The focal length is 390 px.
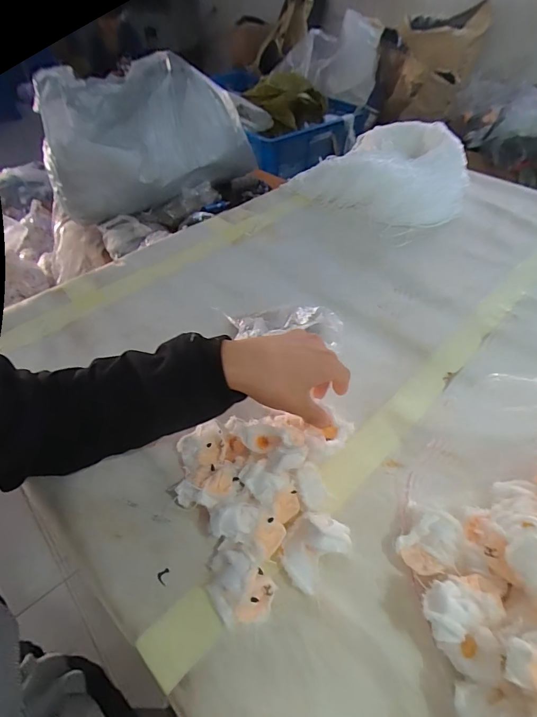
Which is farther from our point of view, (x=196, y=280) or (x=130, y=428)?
(x=196, y=280)

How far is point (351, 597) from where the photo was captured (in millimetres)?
350

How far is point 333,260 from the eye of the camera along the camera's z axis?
69.5 cm

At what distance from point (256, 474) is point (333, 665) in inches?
6.39

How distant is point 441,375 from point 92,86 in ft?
2.990

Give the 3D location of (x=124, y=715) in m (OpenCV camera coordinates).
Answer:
(-0.143, 0.356, 0.392)

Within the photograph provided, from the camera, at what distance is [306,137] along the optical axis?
5.240 ft

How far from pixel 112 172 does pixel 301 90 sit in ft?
3.670

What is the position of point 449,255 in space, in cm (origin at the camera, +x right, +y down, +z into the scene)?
(32.6, -18.5, 70.6)

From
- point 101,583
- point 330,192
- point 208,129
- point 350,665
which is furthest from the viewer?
point 208,129

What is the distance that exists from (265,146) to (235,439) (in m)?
1.440

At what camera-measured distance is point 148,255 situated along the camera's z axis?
69.9cm

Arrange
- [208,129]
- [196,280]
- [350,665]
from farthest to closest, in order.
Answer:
[208,129] > [196,280] > [350,665]

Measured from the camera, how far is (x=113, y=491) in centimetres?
41.0

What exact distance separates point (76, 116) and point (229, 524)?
89.8cm

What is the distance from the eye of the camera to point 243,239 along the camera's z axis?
0.715 m

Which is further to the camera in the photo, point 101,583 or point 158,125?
point 158,125

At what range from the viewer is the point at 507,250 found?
73.3 centimetres

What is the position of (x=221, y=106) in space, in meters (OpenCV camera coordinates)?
(-0.105, -0.559, 0.873)

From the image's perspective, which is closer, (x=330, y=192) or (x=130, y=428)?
(x=130, y=428)

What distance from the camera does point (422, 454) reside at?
0.450 metres

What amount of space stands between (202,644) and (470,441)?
0.347 meters

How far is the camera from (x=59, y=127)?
0.795 meters
